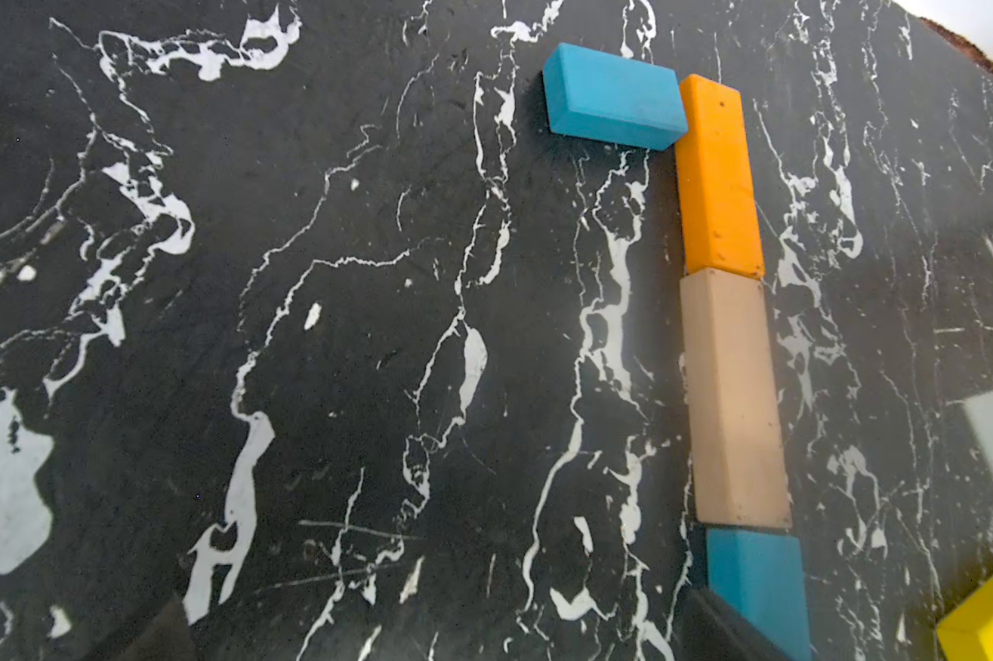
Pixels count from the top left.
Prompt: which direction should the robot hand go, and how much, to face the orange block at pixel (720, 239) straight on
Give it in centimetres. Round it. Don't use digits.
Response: right twelve centimetres and up three centimetres

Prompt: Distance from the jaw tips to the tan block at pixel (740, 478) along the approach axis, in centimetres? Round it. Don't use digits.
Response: seven centimetres

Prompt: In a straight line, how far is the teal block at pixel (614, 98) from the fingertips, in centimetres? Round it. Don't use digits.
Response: nineteen centimetres

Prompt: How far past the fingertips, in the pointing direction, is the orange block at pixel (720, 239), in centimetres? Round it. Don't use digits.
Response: fourteen centimetres

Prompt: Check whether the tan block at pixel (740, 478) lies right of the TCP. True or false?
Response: true

